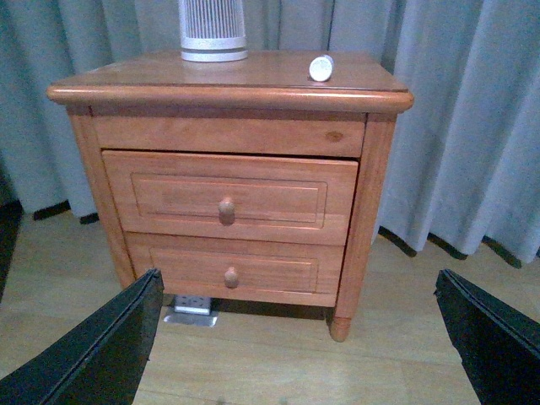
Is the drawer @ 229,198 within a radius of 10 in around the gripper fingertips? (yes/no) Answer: no
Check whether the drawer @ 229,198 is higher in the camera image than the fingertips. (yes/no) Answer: yes
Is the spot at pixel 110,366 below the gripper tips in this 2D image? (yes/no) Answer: yes
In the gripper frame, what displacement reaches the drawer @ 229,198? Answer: left by 2.8 in; down by 6.9 in; forward by 14.6 in
